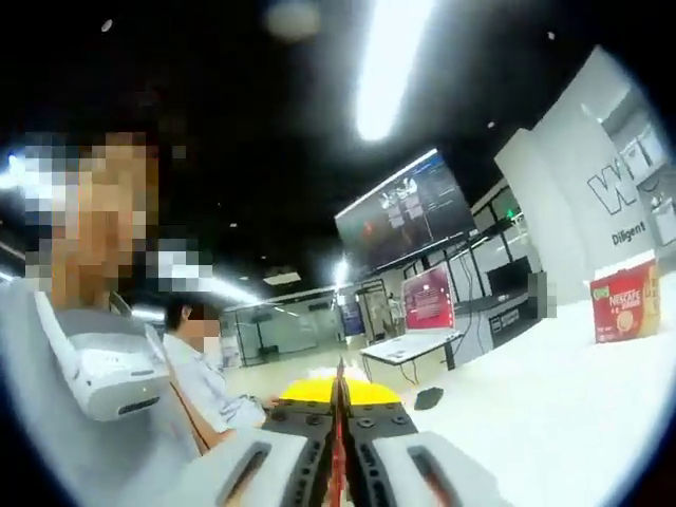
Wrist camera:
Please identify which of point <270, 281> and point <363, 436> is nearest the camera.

Point <363, 436>

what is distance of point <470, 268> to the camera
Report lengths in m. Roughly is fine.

4.2 m

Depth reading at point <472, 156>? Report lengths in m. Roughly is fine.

2.3 m

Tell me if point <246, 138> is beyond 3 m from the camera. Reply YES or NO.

NO

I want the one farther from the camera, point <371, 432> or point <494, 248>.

Point <494, 248>

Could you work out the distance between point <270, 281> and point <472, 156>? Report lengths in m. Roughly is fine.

4.7 m

